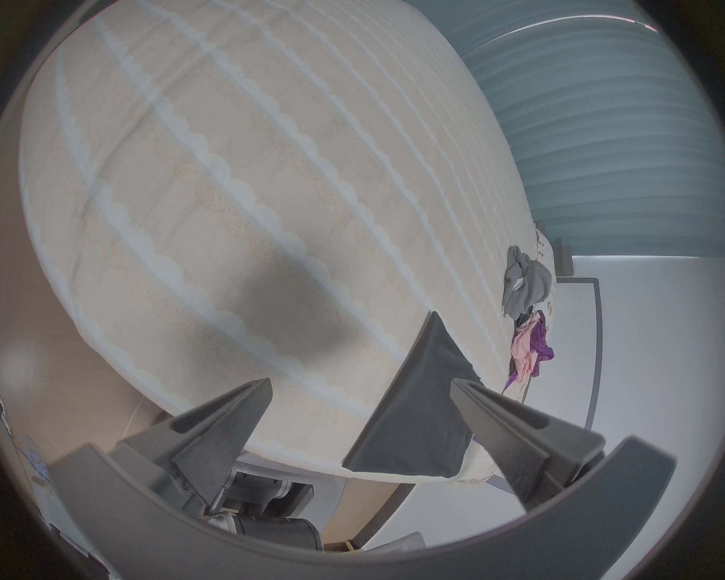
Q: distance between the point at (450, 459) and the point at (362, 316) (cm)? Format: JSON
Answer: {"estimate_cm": 40}
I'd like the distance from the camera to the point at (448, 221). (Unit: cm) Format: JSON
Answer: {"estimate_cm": 28}
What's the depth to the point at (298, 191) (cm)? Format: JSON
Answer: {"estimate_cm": 15}
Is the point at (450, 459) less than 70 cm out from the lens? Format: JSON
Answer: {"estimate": true}
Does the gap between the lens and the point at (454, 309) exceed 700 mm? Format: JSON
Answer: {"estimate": false}
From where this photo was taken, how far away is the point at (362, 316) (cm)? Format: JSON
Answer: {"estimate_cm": 19}
